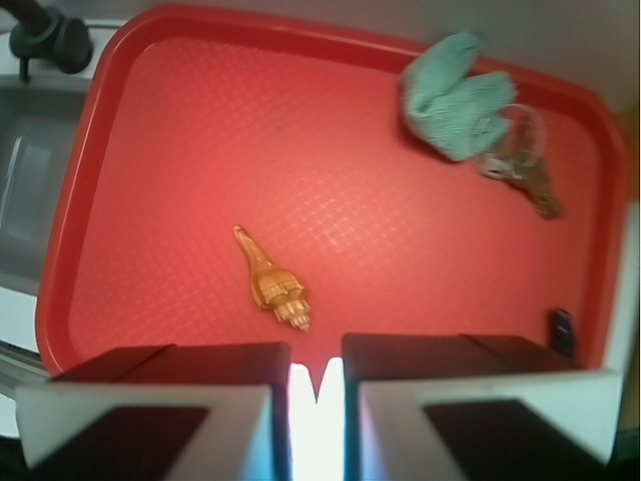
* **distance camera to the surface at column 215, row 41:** 25.3 cm
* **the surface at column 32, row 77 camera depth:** 26.3 cm
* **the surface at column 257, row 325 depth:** 23.9 cm
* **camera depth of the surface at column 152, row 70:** 25.3 cm
